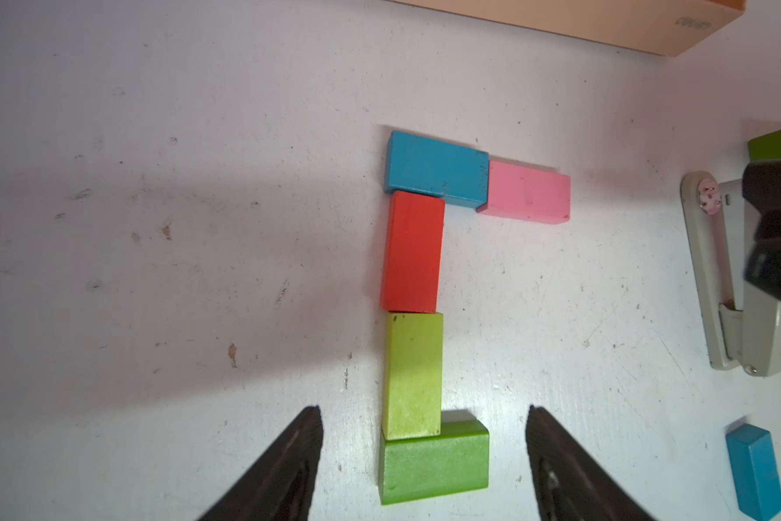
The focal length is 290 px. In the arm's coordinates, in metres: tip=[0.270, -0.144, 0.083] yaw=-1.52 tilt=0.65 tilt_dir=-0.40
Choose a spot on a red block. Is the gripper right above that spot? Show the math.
Red block: at (412, 253)
Spot straight below the gripper: (386, 376)
Error right in the picture: about 0.013 m
Error up in the picture: about 0.059 m
Picture right, in the arm's axes = (cos(yaw), sin(yaw)) = (cos(-1.52), sin(-1.52)) = (0.051, -0.999)
Picture up, in the arm's axes = (-sin(yaw), cos(yaw)) = (0.999, 0.051)
Move = error right * picture right + error up * picture up = 0.013 * (0.051, -0.999) + 0.059 * (0.999, 0.051) = (0.060, -0.010) m
Target = tip + move = (0.270, -0.144) + (0.060, -0.010) = (0.330, -0.154) m
Length of the move = sqrt(0.060^2 + (-0.010)^2) = 0.061 m
Lined up (within 0.02 m)? 0.061 >= 0.02, so no
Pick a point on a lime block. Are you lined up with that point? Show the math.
Lime block: at (412, 374)
Spot straight below the gripper: (386, 376)
Error right in the picture: about 0.013 m
Error up in the picture: about 0.000 m
Picture right, in the arm's axes = (cos(yaw), sin(yaw)) = (cos(-1.52), sin(-1.52)) = (0.051, -0.999)
Picture up, in the arm's axes = (-sin(yaw), cos(yaw)) = (0.999, 0.051)
Move = error right * picture right + error up * picture up = 0.013 * (0.051, -0.999) + 0.000 * (0.999, 0.051) = (0.001, -0.013) m
Target = tip + move = (0.270, -0.144) + (0.001, -0.013) = (0.271, -0.157) m
Length of the move = sqrt(0.001^2 + (-0.013)^2) = 0.013 m
Lined up (within 0.02 m)? 0.013 < 0.02, so yes
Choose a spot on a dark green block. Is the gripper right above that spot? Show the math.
Dark green block: at (435, 463)
Spot straight below the gripper: (386, 376)
Error right in the picture: about 0.026 m
Error up in the picture: about -0.044 m
Picture right, in the arm's axes = (cos(yaw), sin(yaw)) = (cos(-1.52), sin(-1.52)) = (0.051, -0.999)
Picture up, in the arm's axes = (-sin(yaw), cos(yaw)) = (0.999, 0.051)
Move = error right * picture right + error up * picture up = 0.026 * (0.051, -0.999) + (-0.044) * (0.999, 0.051) = (-0.043, -0.028) m
Target = tip + move = (0.270, -0.144) + (-0.043, -0.028) = (0.227, -0.172) m
Length of the move = sqrt((-0.043)^2 + (-0.028)^2) = 0.051 m
Lined up (within 0.02 m)? 0.051 >= 0.02, so no
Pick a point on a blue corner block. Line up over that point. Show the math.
Blue corner block: at (437, 167)
Spot straight below the gripper: (386, 376)
Error right in the picture: about 0.026 m
Error up in the picture: about 0.104 m
Picture right, in the arm's axes = (cos(yaw), sin(yaw)) = (cos(-1.52), sin(-1.52)) = (0.051, -0.999)
Picture up, in the arm's axes = (-sin(yaw), cos(yaw)) = (0.999, 0.051)
Move = error right * picture right + error up * picture up = 0.026 * (0.051, -0.999) + 0.104 * (0.999, 0.051) = (0.105, -0.021) m
Target = tip + move = (0.270, -0.144) + (0.105, -0.021) = (0.375, -0.165) m
Length of the move = sqrt(0.105^2 + (-0.021)^2) = 0.107 m
Lined up to begin with (within 0.02 m)? 0.107 >= 0.02, so no
